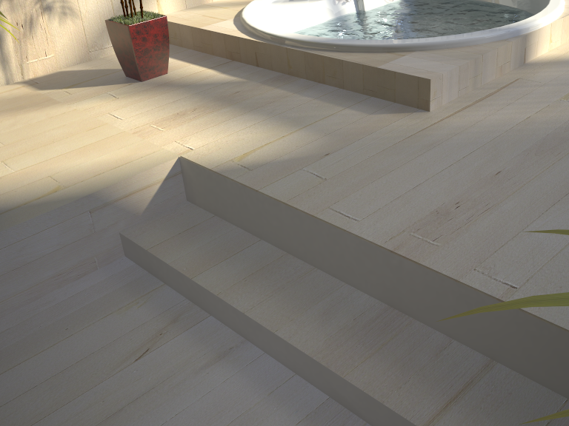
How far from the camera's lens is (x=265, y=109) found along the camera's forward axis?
2551 mm

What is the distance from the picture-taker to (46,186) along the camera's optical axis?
212 cm

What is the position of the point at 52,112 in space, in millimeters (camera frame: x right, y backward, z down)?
(-952, -2714, -414)

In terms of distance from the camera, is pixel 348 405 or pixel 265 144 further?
pixel 265 144

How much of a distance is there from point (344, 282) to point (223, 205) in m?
0.53

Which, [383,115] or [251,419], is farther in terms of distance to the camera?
[383,115]

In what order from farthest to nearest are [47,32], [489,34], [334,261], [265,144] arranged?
[47,32], [489,34], [265,144], [334,261]

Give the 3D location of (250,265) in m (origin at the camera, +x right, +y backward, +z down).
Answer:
(-0.10, -1.93, 0.15)

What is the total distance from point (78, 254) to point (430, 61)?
147cm

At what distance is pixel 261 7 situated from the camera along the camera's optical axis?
3486 mm

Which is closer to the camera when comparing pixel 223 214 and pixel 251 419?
pixel 251 419

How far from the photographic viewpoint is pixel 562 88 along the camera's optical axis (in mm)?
2481

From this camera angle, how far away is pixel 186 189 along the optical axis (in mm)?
2285

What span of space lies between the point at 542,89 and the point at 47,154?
6.09 ft

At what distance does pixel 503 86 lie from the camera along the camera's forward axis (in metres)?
2.55

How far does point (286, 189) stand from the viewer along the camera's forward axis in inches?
77.1

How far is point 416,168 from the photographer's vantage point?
6.59 feet

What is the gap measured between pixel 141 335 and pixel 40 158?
84cm

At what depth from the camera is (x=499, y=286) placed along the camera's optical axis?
1470 mm

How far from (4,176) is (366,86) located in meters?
1.36

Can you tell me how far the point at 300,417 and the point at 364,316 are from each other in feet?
1.01

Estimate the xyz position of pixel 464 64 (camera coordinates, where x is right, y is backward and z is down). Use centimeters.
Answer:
(68, -245, -56)

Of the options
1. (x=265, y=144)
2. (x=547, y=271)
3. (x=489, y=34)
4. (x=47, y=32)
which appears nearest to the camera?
(x=547, y=271)
